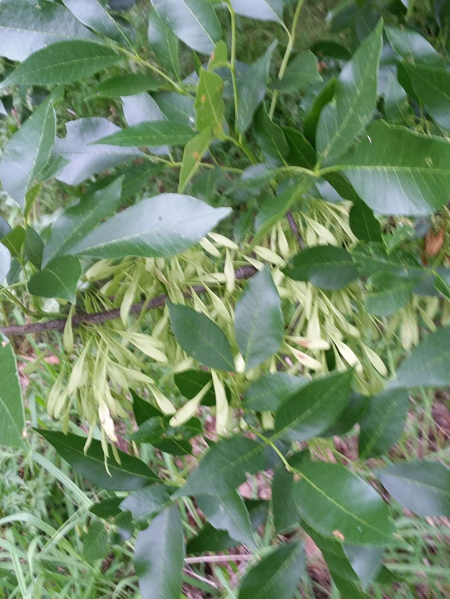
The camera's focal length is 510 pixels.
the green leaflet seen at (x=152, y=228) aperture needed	3.3 cm.
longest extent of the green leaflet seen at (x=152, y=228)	9.3 cm.
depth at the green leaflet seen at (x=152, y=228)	28.8 cm.
